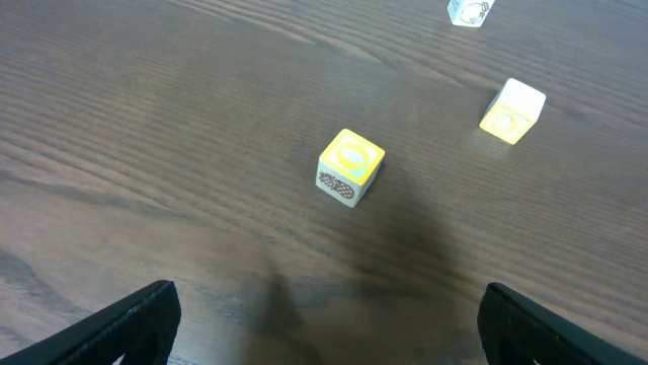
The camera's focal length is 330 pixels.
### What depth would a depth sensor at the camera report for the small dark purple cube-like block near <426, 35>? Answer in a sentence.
I'd need a view that shows the small dark purple cube-like block, and this one doesn't.

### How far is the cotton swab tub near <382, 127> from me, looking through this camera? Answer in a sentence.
This image doesn't seem to have a cotton swab tub in it.

### At which pixel can you see a yellow block, and how far away, in centimetres?
<351, 167>, 18.8 cm

